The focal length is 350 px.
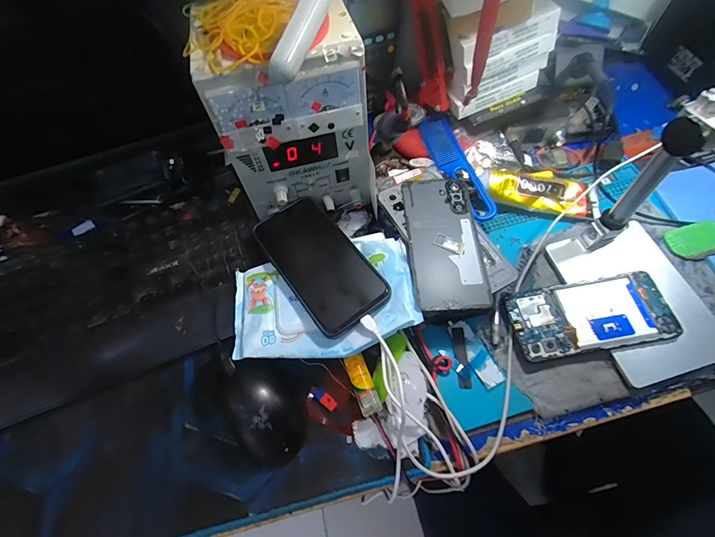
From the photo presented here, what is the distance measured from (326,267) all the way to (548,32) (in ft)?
1.18

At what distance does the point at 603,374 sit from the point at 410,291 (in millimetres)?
209

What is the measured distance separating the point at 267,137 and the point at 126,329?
0.25 m

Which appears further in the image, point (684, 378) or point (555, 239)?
point (555, 239)

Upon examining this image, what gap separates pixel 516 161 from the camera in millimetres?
455

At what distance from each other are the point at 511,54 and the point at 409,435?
426mm

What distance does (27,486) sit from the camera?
0.34 meters

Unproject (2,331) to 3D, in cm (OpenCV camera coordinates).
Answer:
(-37.5, 6.6, 37.6)

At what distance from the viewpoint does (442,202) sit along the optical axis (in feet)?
1.28

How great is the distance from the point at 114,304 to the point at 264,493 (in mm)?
250

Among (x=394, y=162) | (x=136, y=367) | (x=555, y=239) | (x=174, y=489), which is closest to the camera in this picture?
(x=174, y=489)

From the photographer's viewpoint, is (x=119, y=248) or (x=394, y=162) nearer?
(x=119, y=248)

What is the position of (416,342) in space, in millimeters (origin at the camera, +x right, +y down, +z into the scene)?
(63, 78, 368)

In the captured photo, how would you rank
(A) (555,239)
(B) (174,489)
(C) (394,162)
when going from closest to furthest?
(B) (174,489) < (A) (555,239) < (C) (394,162)

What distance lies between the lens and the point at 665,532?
1.579 feet

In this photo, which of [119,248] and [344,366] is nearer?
[344,366]

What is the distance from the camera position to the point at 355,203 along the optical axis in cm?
41.9

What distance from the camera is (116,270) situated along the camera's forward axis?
399 mm

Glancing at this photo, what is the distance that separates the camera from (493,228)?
1.406ft

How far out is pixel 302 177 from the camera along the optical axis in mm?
386

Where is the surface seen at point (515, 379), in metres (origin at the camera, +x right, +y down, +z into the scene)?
(0.158, 0.111, 0.351)

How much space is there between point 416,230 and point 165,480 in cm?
34.5

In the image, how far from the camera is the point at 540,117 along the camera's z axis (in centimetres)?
46.2
